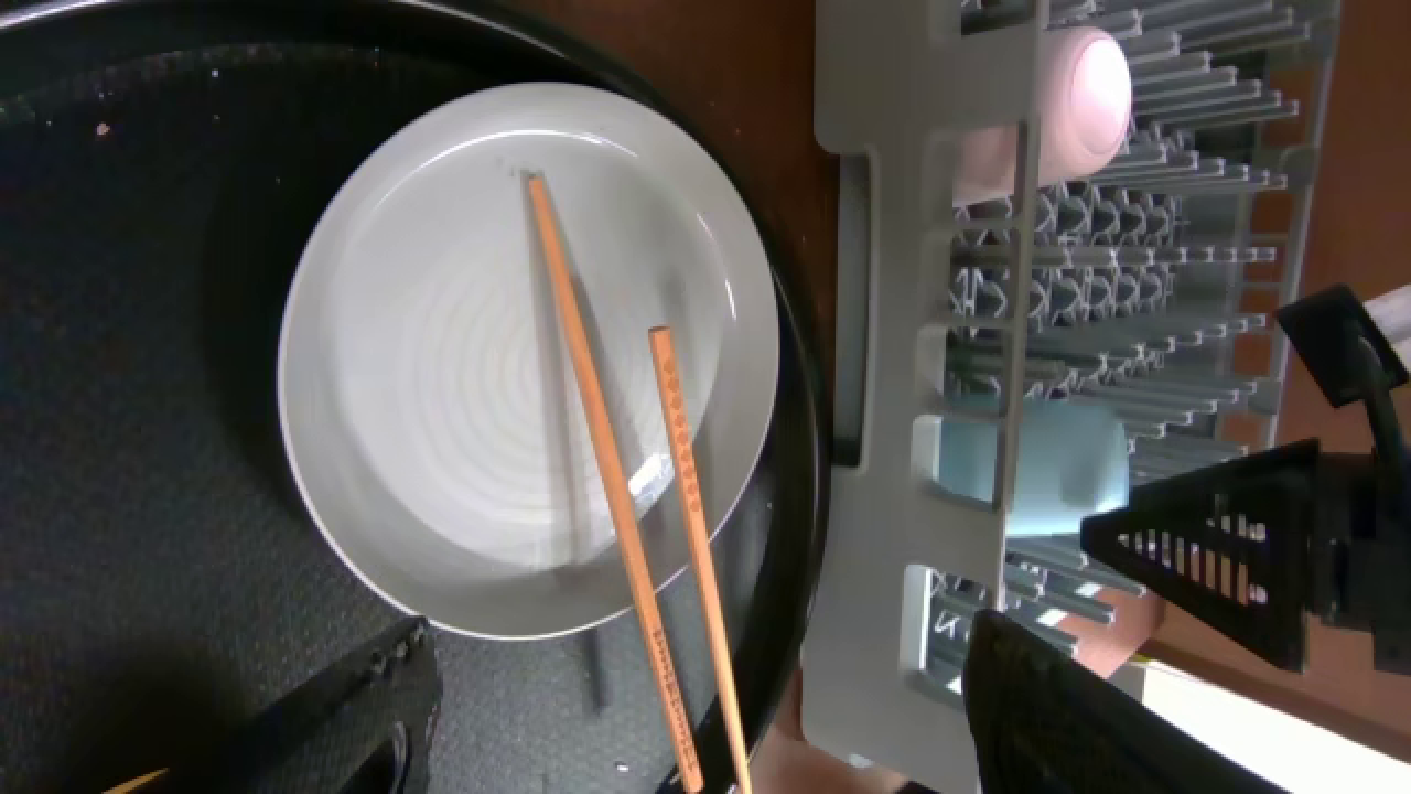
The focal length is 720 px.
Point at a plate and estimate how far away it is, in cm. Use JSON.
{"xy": [437, 448], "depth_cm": 23.5}
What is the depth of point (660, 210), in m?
0.271
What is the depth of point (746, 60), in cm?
30.4
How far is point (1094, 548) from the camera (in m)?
0.299
